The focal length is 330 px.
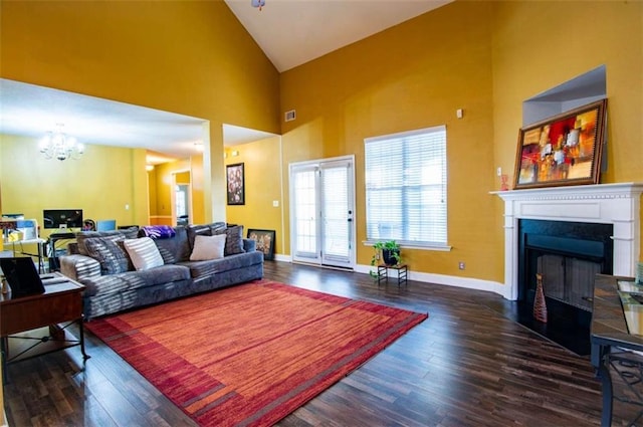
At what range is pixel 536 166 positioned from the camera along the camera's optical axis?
362 cm

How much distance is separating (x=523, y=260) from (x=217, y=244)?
4.12 meters

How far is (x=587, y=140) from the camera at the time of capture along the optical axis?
2992 millimetres

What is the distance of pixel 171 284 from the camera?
13.7 ft

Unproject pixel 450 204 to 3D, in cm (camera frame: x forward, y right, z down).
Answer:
(475, 187, -13)

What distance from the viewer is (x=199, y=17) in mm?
5469

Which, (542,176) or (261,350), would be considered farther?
(542,176)

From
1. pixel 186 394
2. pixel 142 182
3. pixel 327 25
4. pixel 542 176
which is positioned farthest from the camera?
pixel 142 182

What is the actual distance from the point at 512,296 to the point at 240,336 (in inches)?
127

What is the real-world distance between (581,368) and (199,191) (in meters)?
8.63

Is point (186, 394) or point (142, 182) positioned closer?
point (186, 394)

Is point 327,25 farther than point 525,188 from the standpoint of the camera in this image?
Yes

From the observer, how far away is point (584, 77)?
10.2 ft

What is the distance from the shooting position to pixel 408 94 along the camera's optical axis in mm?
5055

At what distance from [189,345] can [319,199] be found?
12.6 ft

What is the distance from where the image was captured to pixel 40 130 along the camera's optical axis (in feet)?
20.0

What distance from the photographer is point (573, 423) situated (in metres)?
1.82

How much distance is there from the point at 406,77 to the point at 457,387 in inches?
172

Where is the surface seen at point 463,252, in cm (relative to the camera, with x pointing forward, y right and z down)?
(466, 202, 56)

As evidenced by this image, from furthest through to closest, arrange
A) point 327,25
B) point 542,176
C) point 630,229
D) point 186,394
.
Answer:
1. point 327,25
2. point 542,176
3. point 630,229
4. point 186,394

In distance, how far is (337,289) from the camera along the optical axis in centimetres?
465

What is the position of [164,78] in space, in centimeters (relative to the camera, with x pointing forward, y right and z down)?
(507, -243, -208)

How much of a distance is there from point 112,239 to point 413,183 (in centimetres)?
427
